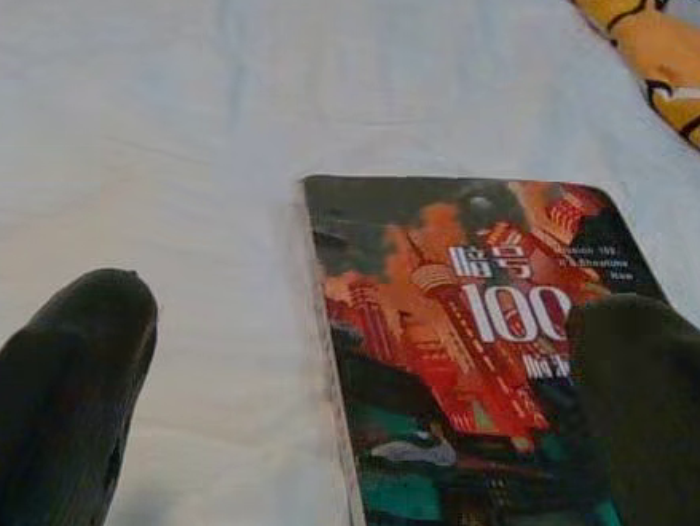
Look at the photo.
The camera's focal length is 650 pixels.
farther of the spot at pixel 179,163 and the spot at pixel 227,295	The spot at pixel 179,163.
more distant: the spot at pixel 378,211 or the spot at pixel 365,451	The spot at pixel 378,211.
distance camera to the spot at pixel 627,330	8.9cm.
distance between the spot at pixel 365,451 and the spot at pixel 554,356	8.4cm.
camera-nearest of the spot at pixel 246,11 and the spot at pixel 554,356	The spot at pixel 554,356.
